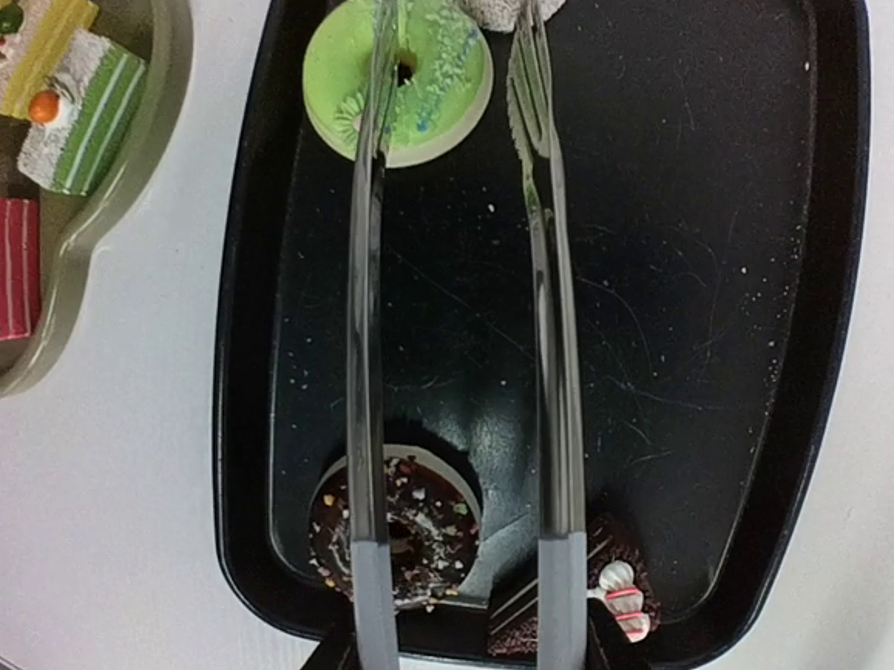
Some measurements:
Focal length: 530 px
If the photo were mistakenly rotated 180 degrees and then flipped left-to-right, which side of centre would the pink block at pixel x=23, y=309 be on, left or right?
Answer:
left
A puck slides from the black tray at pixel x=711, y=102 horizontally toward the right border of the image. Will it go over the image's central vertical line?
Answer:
no
